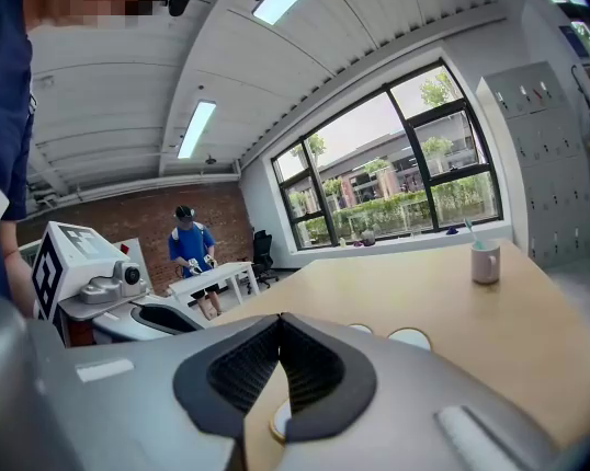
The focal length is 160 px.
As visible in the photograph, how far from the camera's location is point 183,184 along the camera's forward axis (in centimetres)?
290.8

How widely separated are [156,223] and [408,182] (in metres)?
4.29

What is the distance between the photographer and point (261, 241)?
3.17 metres

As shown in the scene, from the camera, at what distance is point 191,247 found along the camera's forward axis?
160.7cm

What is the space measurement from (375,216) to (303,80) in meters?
2.25

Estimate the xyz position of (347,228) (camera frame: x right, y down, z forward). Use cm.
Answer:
(91.3, -12.4, 283.8)

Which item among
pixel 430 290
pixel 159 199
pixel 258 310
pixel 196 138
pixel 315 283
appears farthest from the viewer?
pixel 159 199

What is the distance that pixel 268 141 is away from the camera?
286.8 centimetres

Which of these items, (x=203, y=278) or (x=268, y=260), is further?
(x=268, y=260)

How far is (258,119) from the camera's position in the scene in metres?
2.35

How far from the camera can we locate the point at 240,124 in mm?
2294

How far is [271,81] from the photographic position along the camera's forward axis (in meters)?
1.61

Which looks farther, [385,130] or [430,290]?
[385,130]

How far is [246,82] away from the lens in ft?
4.92

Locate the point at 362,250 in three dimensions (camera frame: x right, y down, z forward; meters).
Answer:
(0.985, 0.217, 2.333)

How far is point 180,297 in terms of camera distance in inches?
43.90

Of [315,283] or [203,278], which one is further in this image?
[203,278]

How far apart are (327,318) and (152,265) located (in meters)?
3.36

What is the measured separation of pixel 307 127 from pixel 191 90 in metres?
1.89

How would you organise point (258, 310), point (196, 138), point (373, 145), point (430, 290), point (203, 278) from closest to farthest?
point (430, 290) < point (258, 310) < point (203, 278) < point (196, 138) < point (373, 145)

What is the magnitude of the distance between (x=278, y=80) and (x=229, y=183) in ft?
8.71

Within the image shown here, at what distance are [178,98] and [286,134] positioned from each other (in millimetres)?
1896

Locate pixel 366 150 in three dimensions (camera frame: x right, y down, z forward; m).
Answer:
(1.117, -1.294, 2.278)
